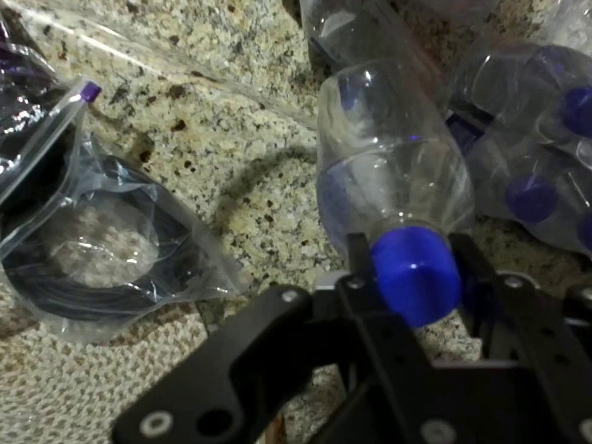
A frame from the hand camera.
Depth-wise, how much farther is the dark coil seen at [55, 290] than the bottle seen at [391, 184]?
Options: 17.6 centimeters | 66.8 centimeters | 34.3 centimeters | 9.0 centimeters
=> 17.6 centimeters
Is it point [173, 29] or point [221, 89] that's farther from the camera?
Options: point [173, 29] | point [221, 89]
=> point [173, 29]
Is point [413, 55] at a shallower depth than point [534, 296]?
Options: No | Yes
=> No
distance camera point [156, 45]
Options: 87.7 centimeters | 40.5 centimeters
=> 40.5 centimeters
From this vantage point, how far off is point [353, 216]?
Options: 8.6 centimeters | 17.1 centimeters
=> 17.1 centimeters
please estimate depth for point [415, 153]
Options: 75.3 centimeters | 17.5 centimeters | 36.3 centimeters | 156.3 centimeters
=> 17.5 centimeters
